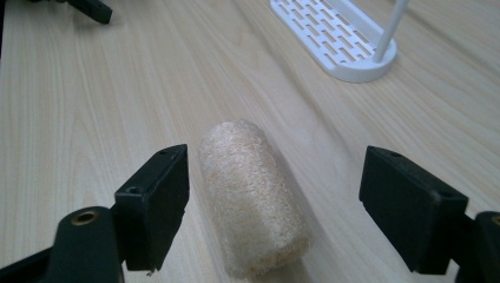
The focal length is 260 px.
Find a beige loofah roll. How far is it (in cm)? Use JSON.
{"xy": [263, 231], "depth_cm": 12.0}
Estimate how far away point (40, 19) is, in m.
0.32
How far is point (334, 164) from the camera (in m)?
0.19
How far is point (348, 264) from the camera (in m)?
0.15
